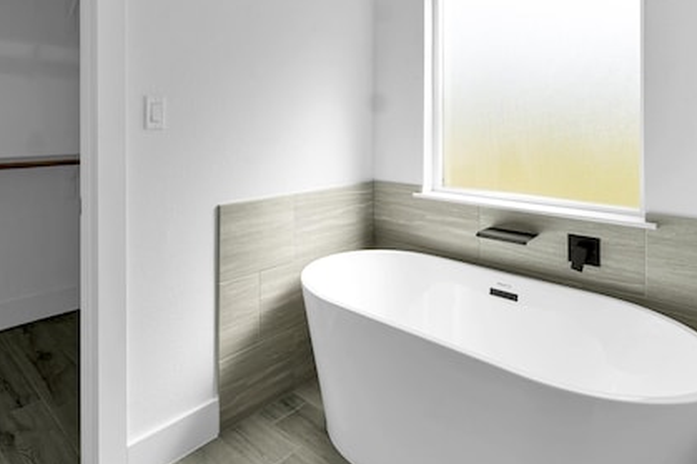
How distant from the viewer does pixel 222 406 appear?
6.92 feet

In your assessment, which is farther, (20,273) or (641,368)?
(20,273)

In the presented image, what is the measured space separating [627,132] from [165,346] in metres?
2.03

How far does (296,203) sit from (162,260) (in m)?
0.74

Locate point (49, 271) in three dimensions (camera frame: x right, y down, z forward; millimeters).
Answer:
(-1931, 255, 3083)

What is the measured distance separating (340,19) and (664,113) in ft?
4.84

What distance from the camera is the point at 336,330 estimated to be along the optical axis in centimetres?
183

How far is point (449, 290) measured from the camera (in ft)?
7.86

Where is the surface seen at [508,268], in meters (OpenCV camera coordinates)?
(0.71, 0.16, 2.38)

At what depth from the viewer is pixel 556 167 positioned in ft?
7.68

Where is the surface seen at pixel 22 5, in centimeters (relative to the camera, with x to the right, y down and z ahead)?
(-195, -135, 270)

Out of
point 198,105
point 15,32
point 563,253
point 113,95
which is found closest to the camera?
point 113,95

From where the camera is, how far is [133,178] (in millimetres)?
1680

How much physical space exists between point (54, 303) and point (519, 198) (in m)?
2.87

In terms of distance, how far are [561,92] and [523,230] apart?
642 mm

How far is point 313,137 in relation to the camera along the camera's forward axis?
2.41 metres

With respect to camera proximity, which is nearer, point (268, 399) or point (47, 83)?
point (268, 399)

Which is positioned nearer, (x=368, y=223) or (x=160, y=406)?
(x=160, y=406)

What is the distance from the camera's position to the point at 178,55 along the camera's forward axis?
5.77ft

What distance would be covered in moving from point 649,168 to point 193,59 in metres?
1.77

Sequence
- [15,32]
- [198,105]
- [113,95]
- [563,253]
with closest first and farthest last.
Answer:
[113,95]
[198,105]
[563,253]
[15,32]

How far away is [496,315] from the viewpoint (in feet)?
7.43

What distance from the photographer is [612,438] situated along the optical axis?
1324 millimetres
